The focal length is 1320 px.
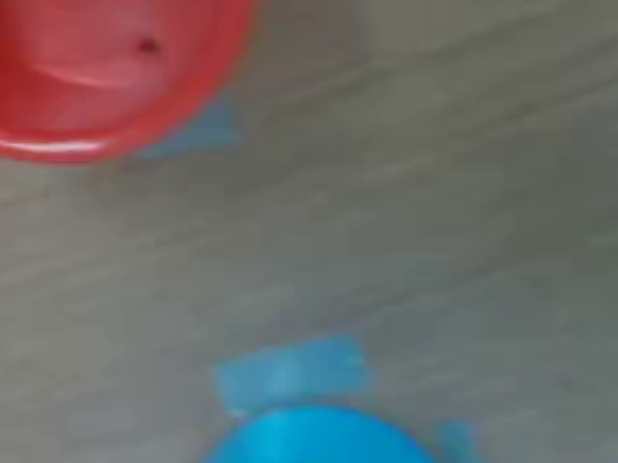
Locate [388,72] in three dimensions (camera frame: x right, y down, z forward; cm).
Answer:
(2.2, -4.5, 37.7)

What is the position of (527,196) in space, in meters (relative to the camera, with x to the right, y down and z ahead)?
(0.064, -0.010, 0.383)

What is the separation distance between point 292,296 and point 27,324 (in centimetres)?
7.8

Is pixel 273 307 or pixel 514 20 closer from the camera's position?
pixel 514 20

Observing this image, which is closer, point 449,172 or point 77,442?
point 449,172

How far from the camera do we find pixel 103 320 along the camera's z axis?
1.314ft

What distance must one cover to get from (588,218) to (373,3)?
0.291 ft

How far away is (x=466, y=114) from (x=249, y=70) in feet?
0.207

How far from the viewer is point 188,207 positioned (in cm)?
39.1

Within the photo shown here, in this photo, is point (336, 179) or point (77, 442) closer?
point (336, 179)

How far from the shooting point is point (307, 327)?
1.303 feet

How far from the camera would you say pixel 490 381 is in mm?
398

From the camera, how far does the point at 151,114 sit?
0.308m

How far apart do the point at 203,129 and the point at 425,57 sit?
0.067 meters

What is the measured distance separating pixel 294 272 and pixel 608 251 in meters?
0.093

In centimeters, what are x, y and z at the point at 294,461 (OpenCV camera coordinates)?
(-0.4, 6.0, 35.0)

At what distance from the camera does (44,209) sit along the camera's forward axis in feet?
1.289

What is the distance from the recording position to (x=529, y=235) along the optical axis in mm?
386

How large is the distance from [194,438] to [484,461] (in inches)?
3.47

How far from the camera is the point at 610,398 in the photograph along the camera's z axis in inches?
15.62

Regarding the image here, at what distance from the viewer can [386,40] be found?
1.228ft
